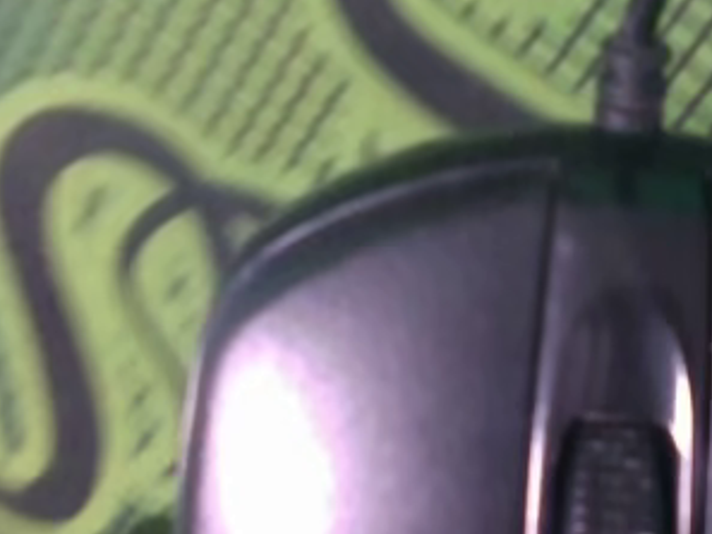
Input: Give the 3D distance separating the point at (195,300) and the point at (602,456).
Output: roughly 9.5 cm
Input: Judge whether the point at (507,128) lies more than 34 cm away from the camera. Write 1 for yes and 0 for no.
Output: 0
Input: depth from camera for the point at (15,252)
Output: roughly 18.8 cm
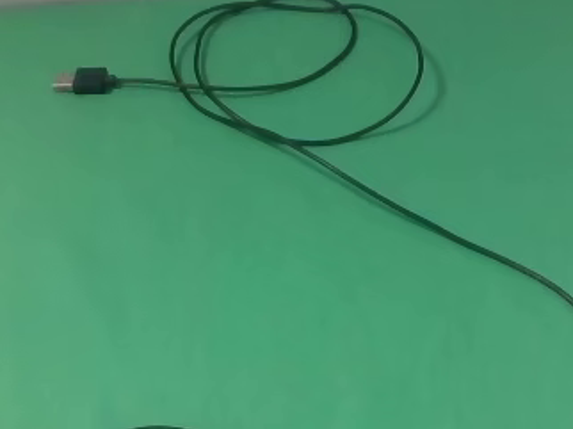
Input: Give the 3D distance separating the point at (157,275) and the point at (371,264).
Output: roughly 10.1 cm
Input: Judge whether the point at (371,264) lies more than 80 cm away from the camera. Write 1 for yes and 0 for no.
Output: 0
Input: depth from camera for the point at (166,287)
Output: roughly 50.0 cm
